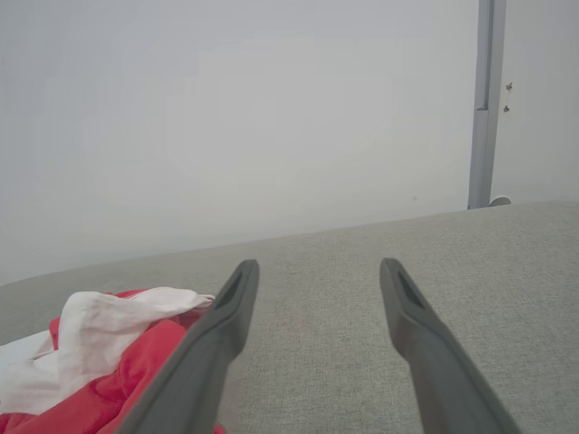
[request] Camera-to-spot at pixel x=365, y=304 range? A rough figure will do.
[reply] It's roughly 283 millimetres from the lens.
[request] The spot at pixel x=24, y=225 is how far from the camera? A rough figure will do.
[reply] Maybe 689 millimetres.
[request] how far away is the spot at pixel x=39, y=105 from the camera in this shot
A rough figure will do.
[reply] Close to 556 millimetres.
